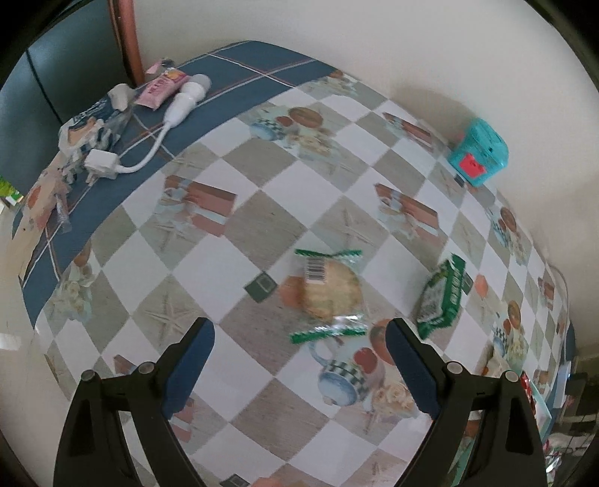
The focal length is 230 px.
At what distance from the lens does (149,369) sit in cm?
6.4

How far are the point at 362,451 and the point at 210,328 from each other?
0.637 ft

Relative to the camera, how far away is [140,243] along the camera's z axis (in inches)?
7.61

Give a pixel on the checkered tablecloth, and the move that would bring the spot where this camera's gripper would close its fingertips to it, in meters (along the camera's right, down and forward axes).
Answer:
(239, 240), offset (-0.054, -0.051, 0.079)

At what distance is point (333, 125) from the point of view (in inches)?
10.94

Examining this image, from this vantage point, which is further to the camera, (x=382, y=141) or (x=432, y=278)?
(x=382, y=141)

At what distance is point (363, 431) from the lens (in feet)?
0.542

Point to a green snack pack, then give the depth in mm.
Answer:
[443,296], 174 mm

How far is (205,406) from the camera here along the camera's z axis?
15.7cm

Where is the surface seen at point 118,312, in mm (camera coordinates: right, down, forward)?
(-175, 53, 169)

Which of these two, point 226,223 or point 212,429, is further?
point 226,223

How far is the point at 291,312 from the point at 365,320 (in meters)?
0.069

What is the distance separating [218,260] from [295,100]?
263 millimetres

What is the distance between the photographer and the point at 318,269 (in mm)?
189

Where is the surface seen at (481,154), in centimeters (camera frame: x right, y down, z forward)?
(26.7, -15.1, 23.1)

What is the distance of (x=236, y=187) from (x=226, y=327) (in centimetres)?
14.0

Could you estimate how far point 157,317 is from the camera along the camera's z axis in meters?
0.175

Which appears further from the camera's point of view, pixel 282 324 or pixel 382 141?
pixel 382 141

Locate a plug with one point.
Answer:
(103, 163)

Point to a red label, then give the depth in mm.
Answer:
(471,166), 263 mm

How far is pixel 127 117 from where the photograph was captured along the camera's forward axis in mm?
230
